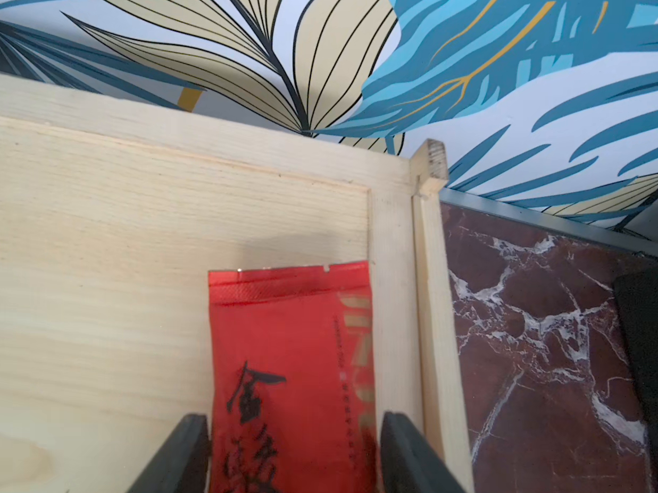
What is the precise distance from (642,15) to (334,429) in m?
0.366

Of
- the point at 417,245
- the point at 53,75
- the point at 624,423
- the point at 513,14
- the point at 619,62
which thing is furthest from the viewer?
the point at 624,423

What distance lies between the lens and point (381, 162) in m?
0.166

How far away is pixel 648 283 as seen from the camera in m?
0.433

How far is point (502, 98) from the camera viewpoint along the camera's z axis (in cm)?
36.2

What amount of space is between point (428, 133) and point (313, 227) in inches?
11.99

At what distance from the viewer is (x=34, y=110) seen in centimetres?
12.9

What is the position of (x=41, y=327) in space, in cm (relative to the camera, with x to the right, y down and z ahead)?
(-9.5, 2.5, 11.0)

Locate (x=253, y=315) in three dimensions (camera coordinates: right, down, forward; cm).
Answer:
(-2.4, 2.0, 10.9)

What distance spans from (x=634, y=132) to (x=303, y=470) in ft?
1.499

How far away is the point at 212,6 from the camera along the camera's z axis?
0.292 metres

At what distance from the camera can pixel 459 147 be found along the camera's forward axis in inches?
16.70

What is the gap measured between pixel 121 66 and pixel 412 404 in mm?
400

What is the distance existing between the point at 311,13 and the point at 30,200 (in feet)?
0.856

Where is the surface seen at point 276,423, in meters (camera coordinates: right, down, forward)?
(-0.015, 0.044, 0.098)

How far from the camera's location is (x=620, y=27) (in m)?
0.296

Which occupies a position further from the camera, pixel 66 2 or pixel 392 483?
pixel 66 2

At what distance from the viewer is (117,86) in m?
0.371

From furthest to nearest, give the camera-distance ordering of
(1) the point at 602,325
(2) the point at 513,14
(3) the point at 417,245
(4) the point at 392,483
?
(1) the point at 602,325 > (2) the point at 513,14 > (3) the point at 417,245 > (4) the point at 392,483

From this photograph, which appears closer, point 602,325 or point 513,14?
point 513,14

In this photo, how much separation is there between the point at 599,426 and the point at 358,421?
1.386ft

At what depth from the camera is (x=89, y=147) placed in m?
0.133

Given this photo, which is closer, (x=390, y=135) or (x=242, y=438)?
(x=242, y=438)
